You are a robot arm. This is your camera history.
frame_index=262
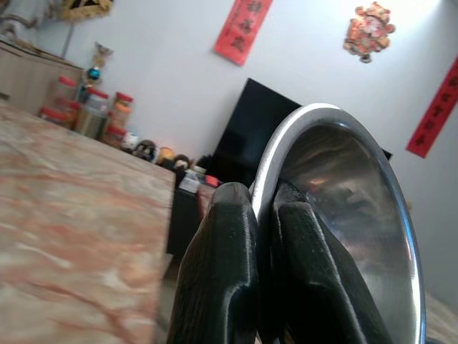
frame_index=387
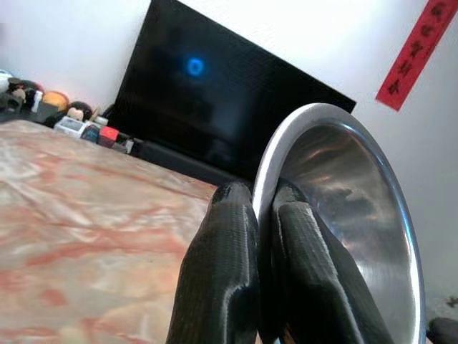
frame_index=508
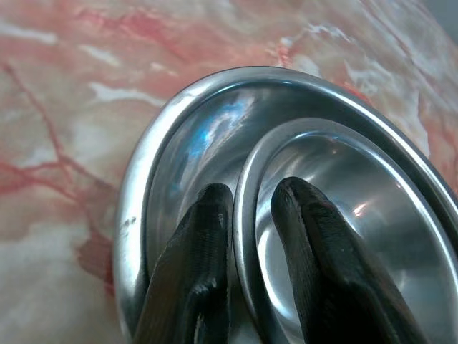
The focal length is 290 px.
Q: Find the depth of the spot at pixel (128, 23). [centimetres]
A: 19.2
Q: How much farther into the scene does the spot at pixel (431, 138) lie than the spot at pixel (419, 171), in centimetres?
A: 12.1
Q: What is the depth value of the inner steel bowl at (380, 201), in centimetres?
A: 15.9
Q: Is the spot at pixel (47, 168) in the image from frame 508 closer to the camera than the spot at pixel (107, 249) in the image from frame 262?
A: Yep.
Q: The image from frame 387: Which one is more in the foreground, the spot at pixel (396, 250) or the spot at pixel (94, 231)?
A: spot at pixel (396, 250)
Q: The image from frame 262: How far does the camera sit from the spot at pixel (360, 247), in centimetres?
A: 17.0
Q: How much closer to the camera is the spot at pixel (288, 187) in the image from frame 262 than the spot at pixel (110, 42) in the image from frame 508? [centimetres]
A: 8.7
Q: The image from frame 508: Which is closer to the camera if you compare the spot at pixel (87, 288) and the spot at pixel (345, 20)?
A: spot at pixel (87, 288)
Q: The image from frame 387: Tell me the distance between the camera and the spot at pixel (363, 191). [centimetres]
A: 16.8
